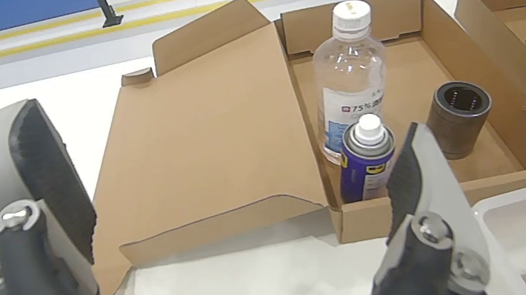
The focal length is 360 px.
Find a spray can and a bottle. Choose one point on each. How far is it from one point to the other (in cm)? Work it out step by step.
Spray can: at (367, 142), depth: about 29.3 cm
Bottle: at (347, 63), depth: about 30.8 cm
Offset across the image: about 6.8 cm
Depth offset = 30.8 - 29.3 = 1.5 cm
Straight-line distance = sqrt(offset across the image^2 + depth offset^2) = sqrt(6.8^2 + 1.5^2) = 7.0 cm
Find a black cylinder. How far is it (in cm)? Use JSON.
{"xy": [459, 109], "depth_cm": 36.0}
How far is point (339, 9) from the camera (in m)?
0.29
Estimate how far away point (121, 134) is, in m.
0.50
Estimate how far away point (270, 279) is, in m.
0.33
